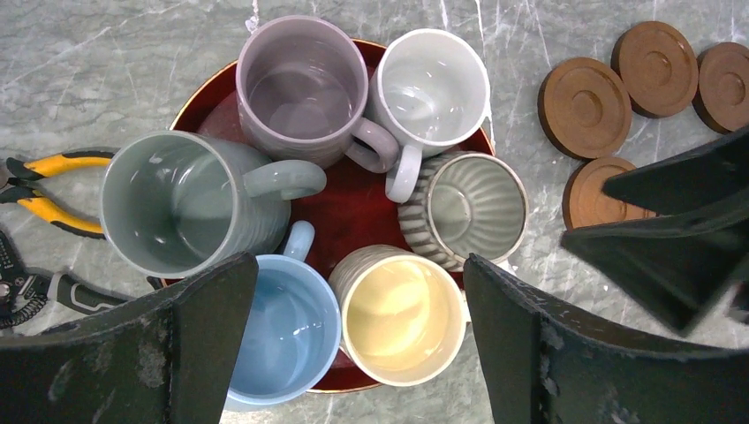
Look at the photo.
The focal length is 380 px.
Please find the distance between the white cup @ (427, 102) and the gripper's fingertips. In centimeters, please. About 25.0 centimeters
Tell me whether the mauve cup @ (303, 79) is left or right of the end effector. Left
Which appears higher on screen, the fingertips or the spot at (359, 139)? The spot at (359, 139)
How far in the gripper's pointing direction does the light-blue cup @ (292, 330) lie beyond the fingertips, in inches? About 1.7 inches
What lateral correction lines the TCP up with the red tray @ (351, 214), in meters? 0.015 meters left
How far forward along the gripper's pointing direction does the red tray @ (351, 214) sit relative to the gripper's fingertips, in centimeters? About 13.9 centimeters
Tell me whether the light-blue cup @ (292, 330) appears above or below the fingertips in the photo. Below
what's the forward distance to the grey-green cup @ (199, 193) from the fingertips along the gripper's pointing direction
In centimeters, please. About 12.6 centimeters
